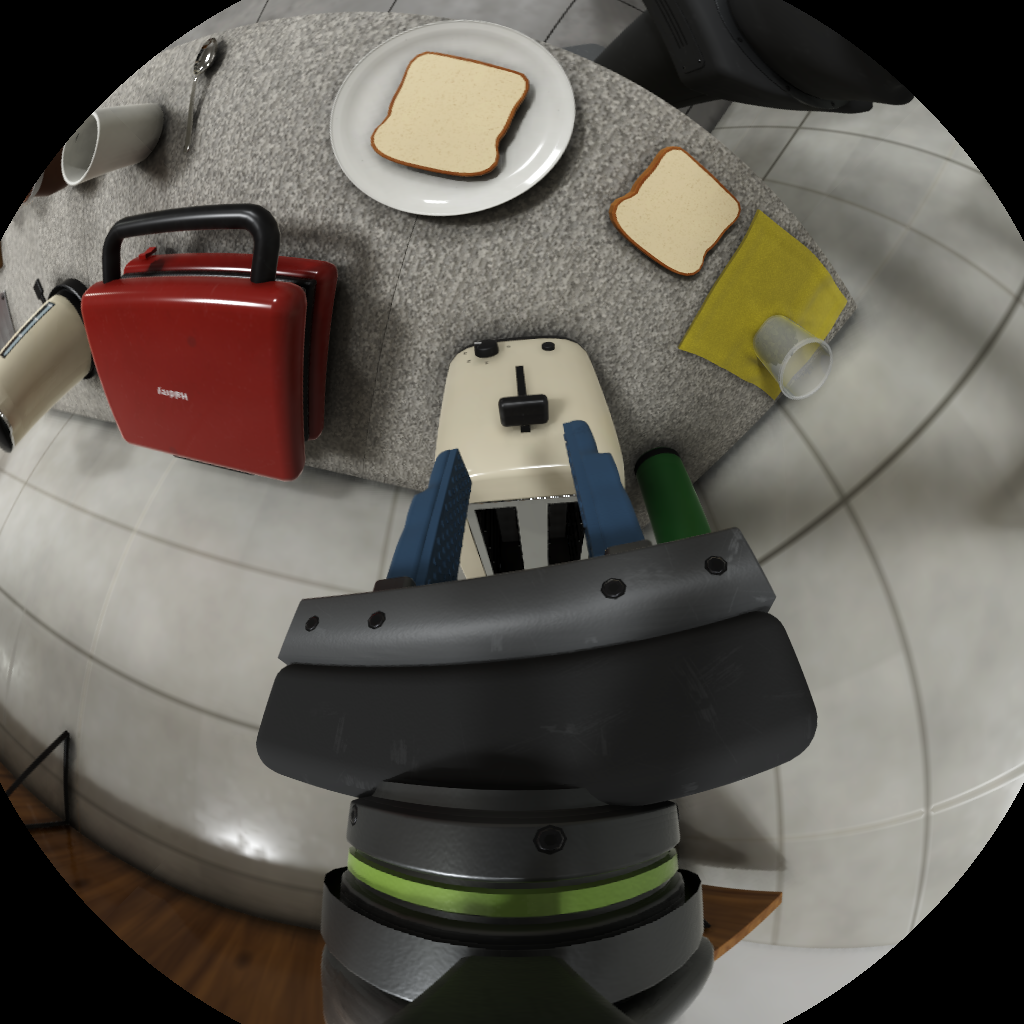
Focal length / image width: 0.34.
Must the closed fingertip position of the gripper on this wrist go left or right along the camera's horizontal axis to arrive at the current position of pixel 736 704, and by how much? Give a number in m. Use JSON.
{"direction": "right", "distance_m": 0.032}

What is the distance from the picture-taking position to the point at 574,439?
12.9 cm

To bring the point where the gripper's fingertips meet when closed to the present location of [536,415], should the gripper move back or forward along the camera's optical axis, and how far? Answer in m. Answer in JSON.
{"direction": "forward", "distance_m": 0.078}

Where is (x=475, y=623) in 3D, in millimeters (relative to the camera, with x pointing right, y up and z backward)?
(-7, -21, -64)

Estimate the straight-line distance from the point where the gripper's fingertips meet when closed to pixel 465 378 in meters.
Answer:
0.18

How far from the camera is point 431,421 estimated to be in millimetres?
430

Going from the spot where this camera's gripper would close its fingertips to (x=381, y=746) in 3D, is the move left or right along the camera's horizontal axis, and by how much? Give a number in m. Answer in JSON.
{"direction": "left", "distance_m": 0.024}

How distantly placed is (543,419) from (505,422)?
2.6 cm

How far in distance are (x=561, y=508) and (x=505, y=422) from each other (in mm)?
174

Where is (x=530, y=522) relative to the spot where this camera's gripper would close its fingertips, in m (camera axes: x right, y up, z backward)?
(0.014, -0.034, -0.131)

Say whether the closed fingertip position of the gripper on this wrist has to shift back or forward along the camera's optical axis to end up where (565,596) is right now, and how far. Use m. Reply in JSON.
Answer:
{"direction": "back", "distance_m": 0.089}

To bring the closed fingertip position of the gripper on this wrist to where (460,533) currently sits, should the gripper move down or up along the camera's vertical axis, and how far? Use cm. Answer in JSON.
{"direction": "down", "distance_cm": 3.4}

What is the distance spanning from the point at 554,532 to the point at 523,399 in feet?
0.76

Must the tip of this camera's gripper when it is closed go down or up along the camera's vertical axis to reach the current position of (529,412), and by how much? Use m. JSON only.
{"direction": "up", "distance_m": 0.041}

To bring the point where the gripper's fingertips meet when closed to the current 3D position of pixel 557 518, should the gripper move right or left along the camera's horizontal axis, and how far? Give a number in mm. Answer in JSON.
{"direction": "right", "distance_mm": 52}

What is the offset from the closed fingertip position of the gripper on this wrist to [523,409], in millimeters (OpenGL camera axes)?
(6, 43, -74)

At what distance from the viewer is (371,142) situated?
0.15 metres

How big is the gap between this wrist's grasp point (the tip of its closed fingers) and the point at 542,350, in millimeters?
207

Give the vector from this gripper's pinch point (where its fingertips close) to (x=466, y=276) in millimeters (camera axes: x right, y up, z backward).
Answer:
(-45, 202, -130)

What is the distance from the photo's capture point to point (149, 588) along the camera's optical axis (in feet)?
0.90
